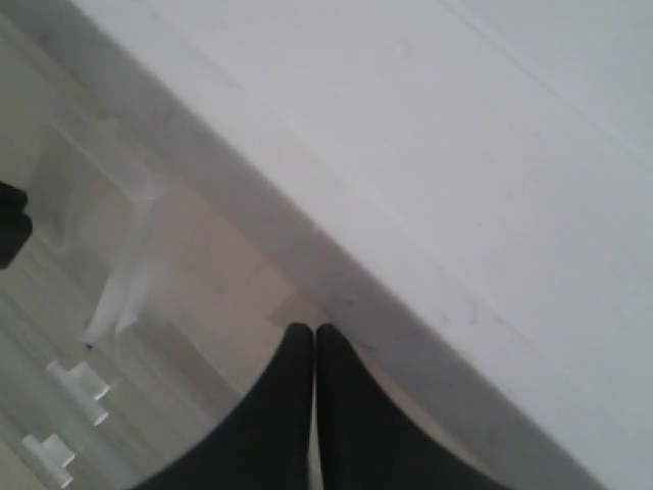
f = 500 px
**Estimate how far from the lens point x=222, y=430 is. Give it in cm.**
about 7.3 cm

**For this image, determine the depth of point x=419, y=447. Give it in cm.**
about 6.9 cm

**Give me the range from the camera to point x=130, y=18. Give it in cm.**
about 10.5 cm

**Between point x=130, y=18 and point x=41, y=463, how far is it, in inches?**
about 8.2 in

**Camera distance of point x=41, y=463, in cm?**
about 22.4 cm

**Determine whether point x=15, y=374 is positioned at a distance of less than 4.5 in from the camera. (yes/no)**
no

